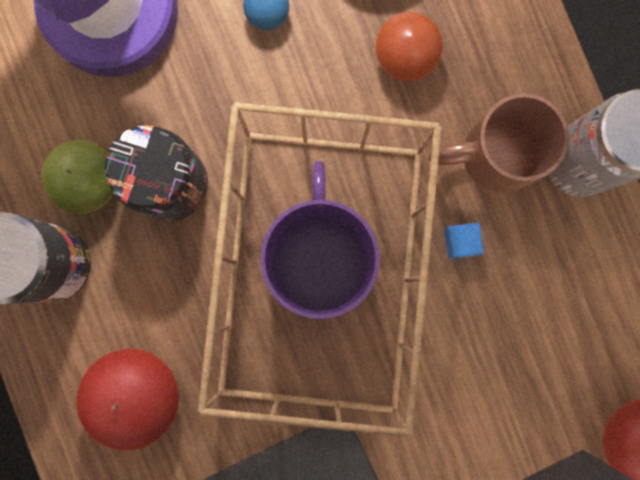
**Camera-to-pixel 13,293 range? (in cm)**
Close to 57.5 cm.

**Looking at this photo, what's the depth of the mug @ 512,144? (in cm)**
The depth is 70.1 cm.

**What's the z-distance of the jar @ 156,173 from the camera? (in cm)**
It's 60.4 cm away.

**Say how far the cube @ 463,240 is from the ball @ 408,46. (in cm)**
My estimate is 16.5 cm.

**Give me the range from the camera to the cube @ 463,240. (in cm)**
About 67.3 cm from the camera.

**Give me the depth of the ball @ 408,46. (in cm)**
I'd say 65.4 cm.

